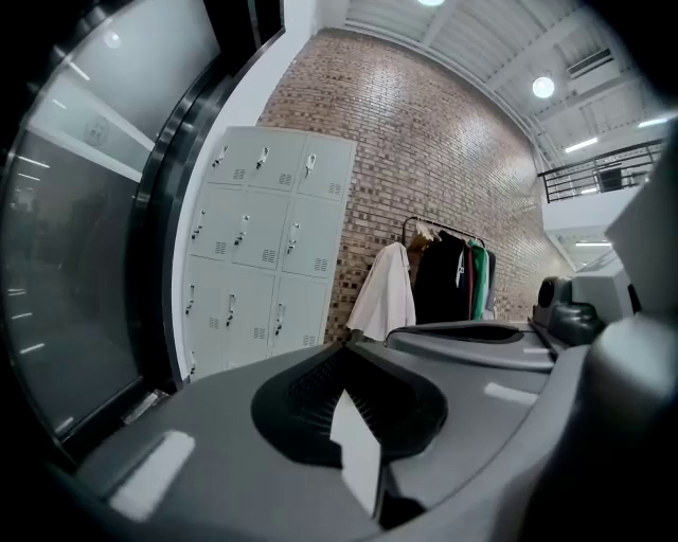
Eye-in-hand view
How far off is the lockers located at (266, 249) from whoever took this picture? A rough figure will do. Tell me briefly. From the lens, the lockers located at (266, 249) is about 810 mm away.
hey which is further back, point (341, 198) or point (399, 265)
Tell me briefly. Of point (341, 198) and point (399, 265), the one with the larger depth is point (399, 265).
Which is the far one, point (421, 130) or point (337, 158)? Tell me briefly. Between point (421, 130) and point (337, 158), the greater distance from the camera belongs to point (421, 130).
